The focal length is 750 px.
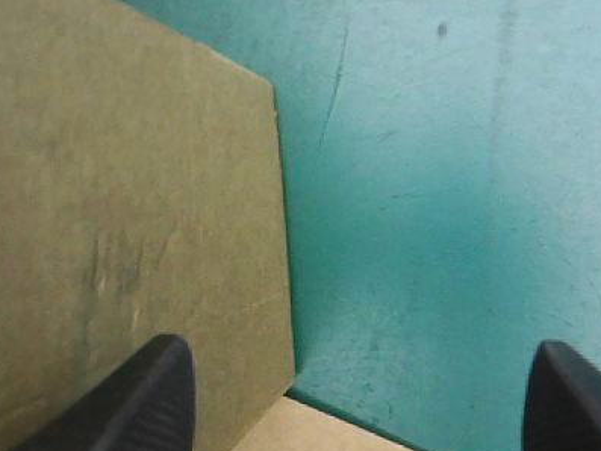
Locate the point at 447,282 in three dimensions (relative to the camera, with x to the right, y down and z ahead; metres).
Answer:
(0.049, 0.019, 0.246)

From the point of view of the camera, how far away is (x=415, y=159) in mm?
244

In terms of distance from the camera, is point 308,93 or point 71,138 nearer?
point 71,138

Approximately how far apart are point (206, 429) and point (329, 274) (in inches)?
3.35

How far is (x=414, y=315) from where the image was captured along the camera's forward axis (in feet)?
0.817

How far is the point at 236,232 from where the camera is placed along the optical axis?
8.02 inches

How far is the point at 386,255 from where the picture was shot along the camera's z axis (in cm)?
24.9

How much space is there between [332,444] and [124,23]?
6.58 inches

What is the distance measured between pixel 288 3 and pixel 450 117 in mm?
66

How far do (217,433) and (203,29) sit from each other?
0.136m

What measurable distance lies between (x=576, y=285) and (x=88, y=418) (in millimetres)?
184

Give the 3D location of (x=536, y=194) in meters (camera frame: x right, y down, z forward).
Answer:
(0.076, -0.010, 0.237)

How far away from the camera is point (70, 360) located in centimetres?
12.3

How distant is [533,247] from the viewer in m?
0.239

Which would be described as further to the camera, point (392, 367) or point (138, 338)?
point (392, 367)

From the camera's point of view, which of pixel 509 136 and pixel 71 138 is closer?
pixel 71 138

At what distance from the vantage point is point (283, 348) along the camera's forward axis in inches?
9.77

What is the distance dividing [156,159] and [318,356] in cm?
12.3

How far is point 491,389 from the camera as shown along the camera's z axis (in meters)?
0.246

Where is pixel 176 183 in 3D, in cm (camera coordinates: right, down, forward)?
(-2.7, -0.9, 16.4)

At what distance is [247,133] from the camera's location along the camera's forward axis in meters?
0.217
